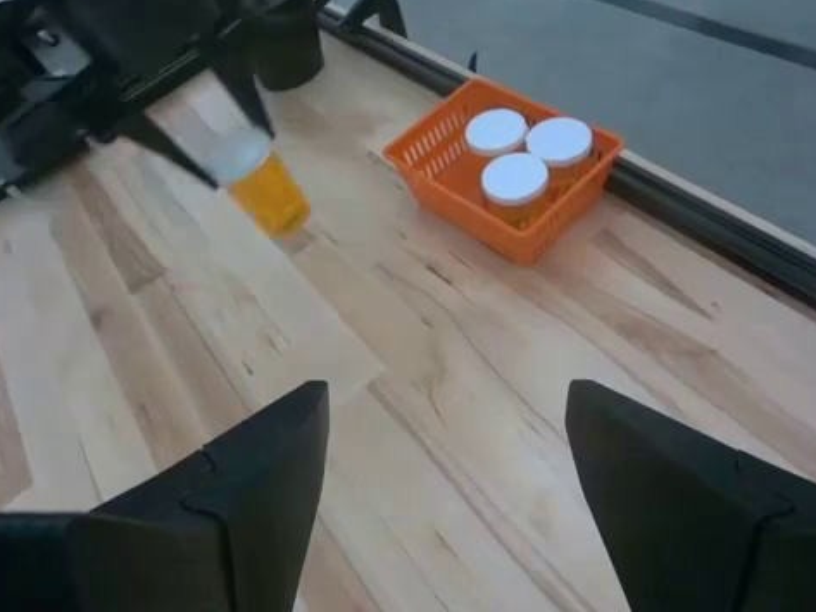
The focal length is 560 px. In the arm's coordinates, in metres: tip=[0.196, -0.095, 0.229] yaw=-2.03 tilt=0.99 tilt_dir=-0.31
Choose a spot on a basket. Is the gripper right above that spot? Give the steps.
Basket: at (480, 219)
Spot straight below the gripper: (515, 594)
Offset right in the image ≈ 0.006 m, ignoring height (the point only appears left of the landing spot because of the viewpoint)
Offset up in the image ≈ 0.240 m
Image right, in the arm's axes = (cos(yaw), sin(yaw)) = (cos(-2.03), sin(-2.03)) = (-0.443, -0.896)
Image up, in the arm's axes = (-sin(yaw), cos(yaw)) = (0.896, -0.443)
Move = offset right × image right + offset up × image up = 0.006 × (-0.443, -0.896) + 0.240 × (0.896, -0.443) = (0.212, -0.112) m
Target = tip + move = (0.196, -0.095) + (0.212, -0.112) = (0.408, -0.207) m
Length of the move = √(0.212² + (-0.112)²) = 0.240 m
Lined up (within 0.02 m)? 0.240 ≥ 0.02, so no
